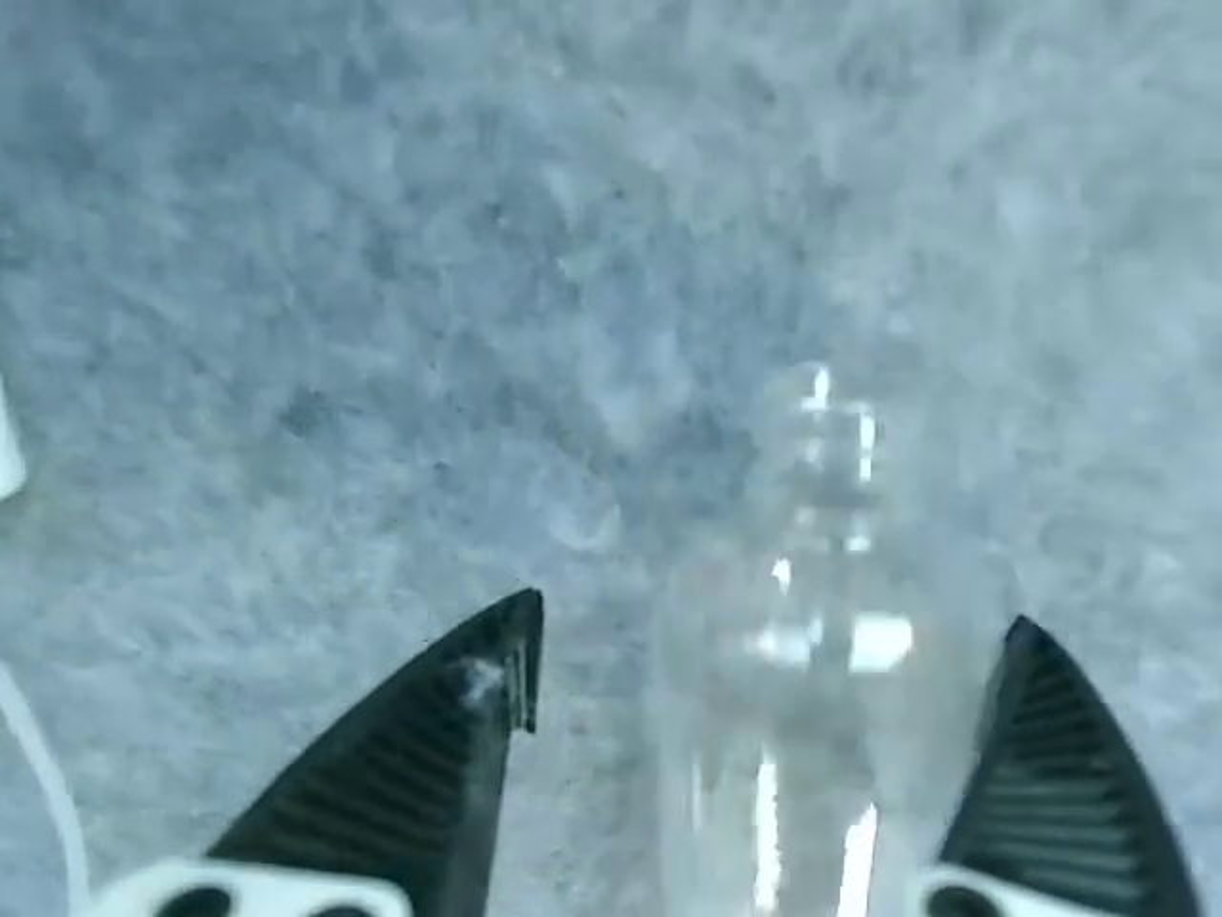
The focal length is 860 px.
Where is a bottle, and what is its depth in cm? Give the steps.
Pixel: (816, 698)
Edges: (655, 639), (953, 639)
Size in the image = 953 − 655 = 298 px
Actual size ≈ 4.4 cm
Distance = focal length × actual size / size in the image = 860 × 4.4 / 298 = 12.7 cm
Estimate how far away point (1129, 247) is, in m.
0.104
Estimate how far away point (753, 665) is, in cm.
13.1
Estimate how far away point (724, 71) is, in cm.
9.9
